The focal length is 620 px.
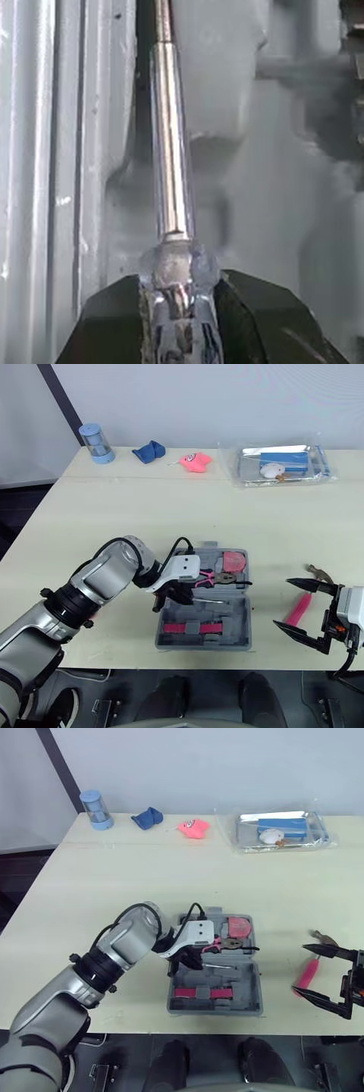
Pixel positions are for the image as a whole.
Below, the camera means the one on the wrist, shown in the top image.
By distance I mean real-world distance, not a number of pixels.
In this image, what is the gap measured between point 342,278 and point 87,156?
58 millimetres

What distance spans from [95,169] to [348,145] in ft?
0.186

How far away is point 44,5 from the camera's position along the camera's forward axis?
0.359ft

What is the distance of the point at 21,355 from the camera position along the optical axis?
0.328 feet

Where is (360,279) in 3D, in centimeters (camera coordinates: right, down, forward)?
(3.5, 2.0, 12.5)

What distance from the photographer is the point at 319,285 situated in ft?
0.417

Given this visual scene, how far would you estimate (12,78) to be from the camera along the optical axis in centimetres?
10.6

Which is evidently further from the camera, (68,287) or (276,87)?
(276,87)

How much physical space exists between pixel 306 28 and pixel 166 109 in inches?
1.69

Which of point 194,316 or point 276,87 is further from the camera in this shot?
point 276,87

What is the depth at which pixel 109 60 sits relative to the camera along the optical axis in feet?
0.369

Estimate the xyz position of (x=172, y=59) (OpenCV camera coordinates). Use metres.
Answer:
(-0.002, -0.021, 0.111)

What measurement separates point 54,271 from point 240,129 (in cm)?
4.3

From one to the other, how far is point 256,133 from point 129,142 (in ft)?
0.102

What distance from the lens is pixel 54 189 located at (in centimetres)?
10.5

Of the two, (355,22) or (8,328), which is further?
(355,22)

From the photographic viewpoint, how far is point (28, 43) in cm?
10.8

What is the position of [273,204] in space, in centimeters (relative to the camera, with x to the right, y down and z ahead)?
(1.9, 0.5, 13.0)

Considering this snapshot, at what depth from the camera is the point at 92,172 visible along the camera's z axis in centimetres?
10.6

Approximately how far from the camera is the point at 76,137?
0.107 meters
